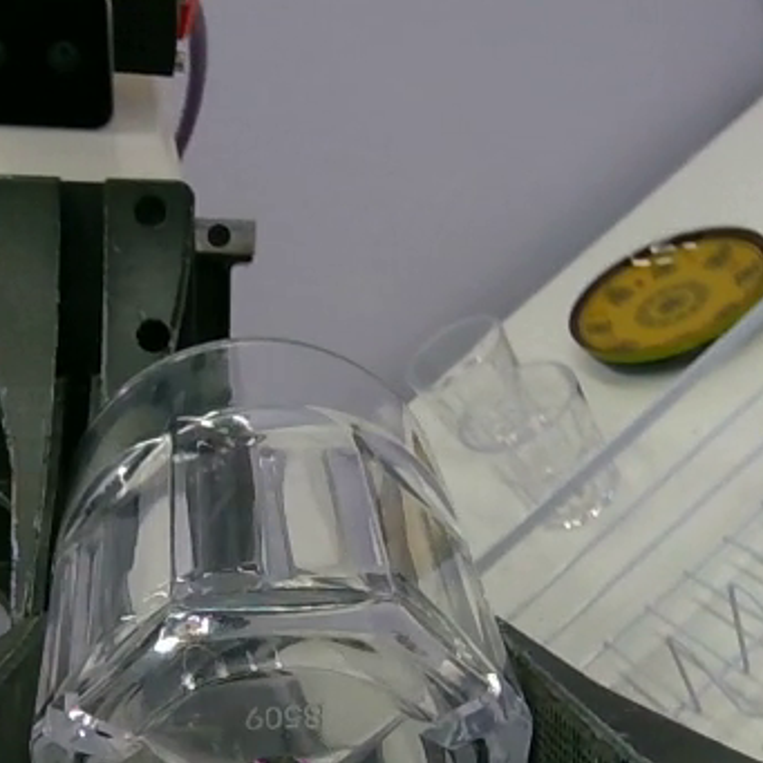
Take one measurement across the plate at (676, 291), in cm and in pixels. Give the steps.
Real span: about 15.0 cm
Edges: (596, 356), (753, 230)
Span in the image = sqrt((753 - 596)^2 + (356 - 230)^2) = 201 px
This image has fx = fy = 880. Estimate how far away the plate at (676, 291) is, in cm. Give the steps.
Depth = focal length * real span / span in the image = 880 * 15.0 / 201 = 65.7 cm
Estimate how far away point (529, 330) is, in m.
0.792
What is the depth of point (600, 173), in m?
0.855
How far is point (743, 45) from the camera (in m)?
0.844
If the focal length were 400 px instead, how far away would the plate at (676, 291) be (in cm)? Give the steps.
Depth = focal length * real span / span in the image = 400 * 15.0 / 201 = 29.9 cm
